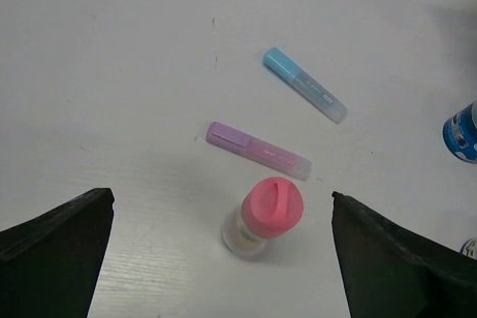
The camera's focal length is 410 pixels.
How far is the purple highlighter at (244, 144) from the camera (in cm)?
44.3
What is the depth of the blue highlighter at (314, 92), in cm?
48.2
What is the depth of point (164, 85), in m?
0.457
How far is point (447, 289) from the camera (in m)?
0.068
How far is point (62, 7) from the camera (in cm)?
47.0
